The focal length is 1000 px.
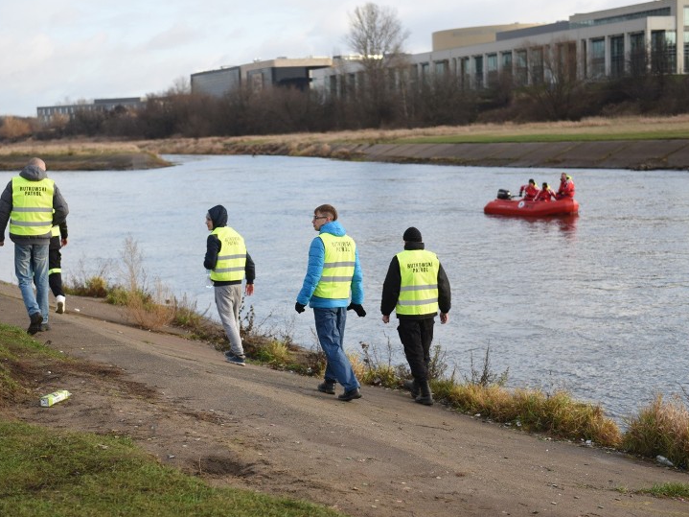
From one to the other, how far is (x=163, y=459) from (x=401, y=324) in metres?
4.48

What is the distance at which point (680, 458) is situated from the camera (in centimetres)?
940

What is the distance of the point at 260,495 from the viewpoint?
6.31 m

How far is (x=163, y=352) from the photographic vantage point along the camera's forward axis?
12174 millimetres

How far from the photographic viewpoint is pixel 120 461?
6645 mm

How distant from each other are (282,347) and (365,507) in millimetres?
7268

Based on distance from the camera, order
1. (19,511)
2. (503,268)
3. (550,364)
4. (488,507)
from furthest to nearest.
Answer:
(503,268), (550,364), (488,507), (19,511)

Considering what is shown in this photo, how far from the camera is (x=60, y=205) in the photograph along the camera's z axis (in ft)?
40.7

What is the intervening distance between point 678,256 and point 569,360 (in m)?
11.0

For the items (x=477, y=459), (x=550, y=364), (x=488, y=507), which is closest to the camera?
(x=488, y=507)

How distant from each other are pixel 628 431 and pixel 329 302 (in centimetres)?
329

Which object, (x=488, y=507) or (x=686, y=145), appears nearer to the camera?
(x=488, y=507)

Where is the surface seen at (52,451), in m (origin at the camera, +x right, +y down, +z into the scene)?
(-2.02, 1.33, 6.87)

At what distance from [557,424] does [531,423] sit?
29 cm

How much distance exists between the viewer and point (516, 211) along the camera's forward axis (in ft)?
115

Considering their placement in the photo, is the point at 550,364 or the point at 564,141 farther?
the point at 564,141

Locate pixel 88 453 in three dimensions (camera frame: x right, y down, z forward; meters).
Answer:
(-1.76, 1.33, 6.84)

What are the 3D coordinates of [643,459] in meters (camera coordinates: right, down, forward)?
(2.83, 1.91, 9.55)

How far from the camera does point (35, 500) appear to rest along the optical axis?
5.85m

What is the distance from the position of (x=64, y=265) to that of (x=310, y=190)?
85.5 feet

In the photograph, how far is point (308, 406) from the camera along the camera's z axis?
9.63 m

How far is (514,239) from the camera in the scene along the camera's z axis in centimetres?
2940

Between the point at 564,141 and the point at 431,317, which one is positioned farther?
the point at 564,141
